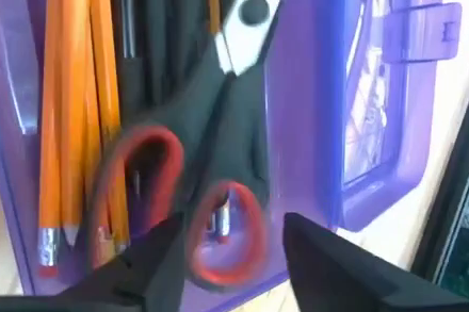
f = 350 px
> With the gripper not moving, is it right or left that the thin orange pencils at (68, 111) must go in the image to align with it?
Right.
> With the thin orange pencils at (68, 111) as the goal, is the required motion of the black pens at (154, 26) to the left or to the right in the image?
Left.
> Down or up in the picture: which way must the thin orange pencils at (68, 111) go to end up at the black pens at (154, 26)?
Up.
